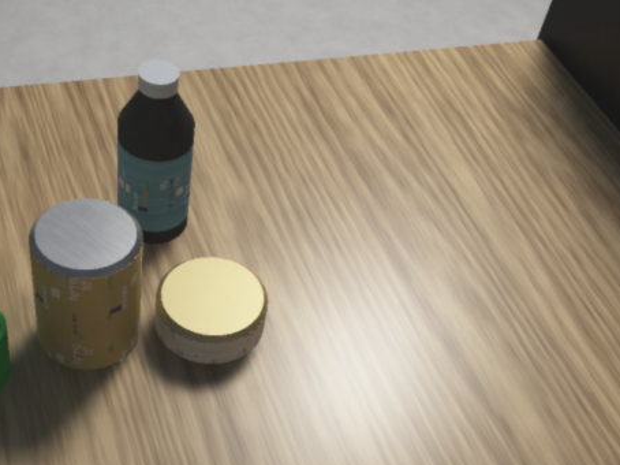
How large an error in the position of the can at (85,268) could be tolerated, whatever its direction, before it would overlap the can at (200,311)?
approximately 11 mm
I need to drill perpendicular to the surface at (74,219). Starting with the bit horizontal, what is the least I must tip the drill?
approximately 90 degrees
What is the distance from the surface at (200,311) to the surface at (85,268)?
approximately 112 mm
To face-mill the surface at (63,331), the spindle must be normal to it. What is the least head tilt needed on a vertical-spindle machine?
approximately 90 degrees
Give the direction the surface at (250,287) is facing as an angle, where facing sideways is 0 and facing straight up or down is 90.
approximately 90 degrees
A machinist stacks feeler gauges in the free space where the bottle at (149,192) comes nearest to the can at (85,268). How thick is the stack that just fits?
approximately 65 mm
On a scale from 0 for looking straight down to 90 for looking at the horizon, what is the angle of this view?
approximately 45 degrees
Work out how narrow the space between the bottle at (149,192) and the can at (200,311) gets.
approximately 50 mm
